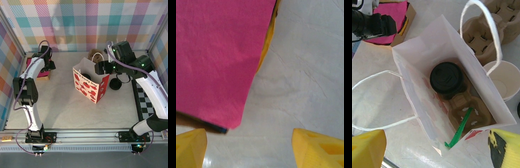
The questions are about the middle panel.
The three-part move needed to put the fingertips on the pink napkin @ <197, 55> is 0.057 m left, 0.033 m up and 0.084 m forward.
